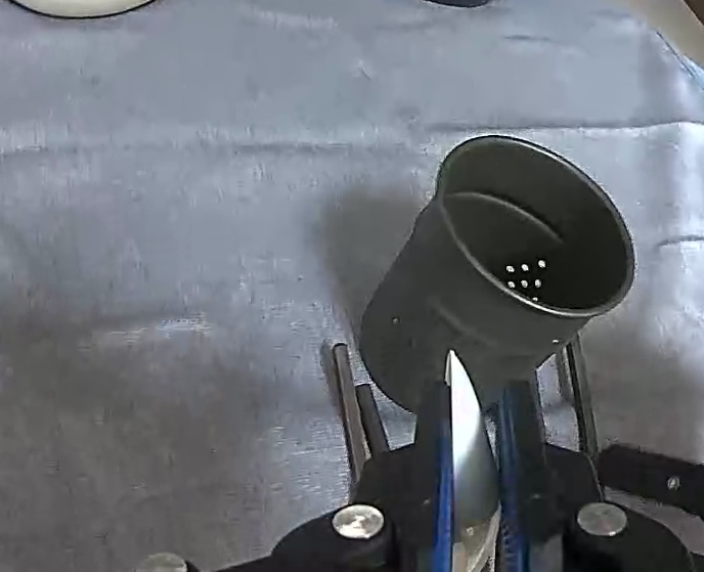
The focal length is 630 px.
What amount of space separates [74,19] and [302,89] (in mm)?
154

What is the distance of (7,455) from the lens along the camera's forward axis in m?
0.208

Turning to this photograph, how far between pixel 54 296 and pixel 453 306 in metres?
0.167

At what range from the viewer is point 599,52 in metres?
0.517

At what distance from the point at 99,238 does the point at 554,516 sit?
24.2 cm

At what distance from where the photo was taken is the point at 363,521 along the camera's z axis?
8.5cm

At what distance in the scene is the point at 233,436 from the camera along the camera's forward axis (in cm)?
24.1

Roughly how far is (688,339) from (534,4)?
1.163 feet

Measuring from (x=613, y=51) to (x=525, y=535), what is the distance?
0.566 metres

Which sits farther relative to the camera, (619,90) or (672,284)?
(619,90)

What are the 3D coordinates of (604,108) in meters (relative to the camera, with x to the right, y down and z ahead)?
(0.200, -0.142, 0.461)

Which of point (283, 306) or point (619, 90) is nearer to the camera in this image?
point (283, 306)

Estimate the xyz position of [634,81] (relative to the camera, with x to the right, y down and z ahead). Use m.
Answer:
(0.254, -0.187, 0.508)

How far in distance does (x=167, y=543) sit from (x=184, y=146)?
0.634ft

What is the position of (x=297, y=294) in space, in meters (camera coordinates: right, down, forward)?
(-0.025, 0.004, 0.287)

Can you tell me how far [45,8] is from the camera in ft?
1.038

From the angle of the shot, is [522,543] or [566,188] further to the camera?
[566,188]

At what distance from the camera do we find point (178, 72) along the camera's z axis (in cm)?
34.0

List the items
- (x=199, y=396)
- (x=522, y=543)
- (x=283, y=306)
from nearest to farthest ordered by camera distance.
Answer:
(x=522, y=543) < (x=199, y=396) < (x=283, y=306)

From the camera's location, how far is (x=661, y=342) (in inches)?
13.34

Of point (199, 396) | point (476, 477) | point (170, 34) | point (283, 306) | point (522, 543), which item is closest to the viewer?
point (522, 543)

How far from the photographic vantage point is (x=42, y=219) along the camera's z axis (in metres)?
0.265

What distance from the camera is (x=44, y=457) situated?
0.212 m
